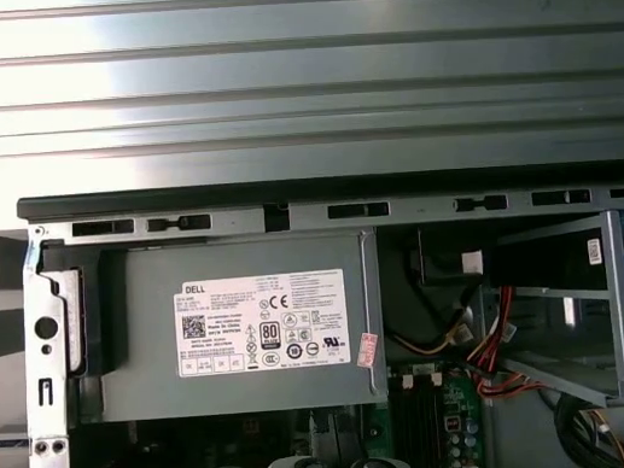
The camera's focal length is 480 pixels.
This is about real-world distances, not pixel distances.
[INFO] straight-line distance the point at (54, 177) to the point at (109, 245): 21.1 cm
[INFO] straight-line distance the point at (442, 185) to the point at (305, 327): 8.8 cm
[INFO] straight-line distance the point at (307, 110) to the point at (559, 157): 20.8 cm
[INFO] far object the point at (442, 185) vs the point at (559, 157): The point at (559, 157)
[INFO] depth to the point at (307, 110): 38.9 cm
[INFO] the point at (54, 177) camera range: 37.7 cm
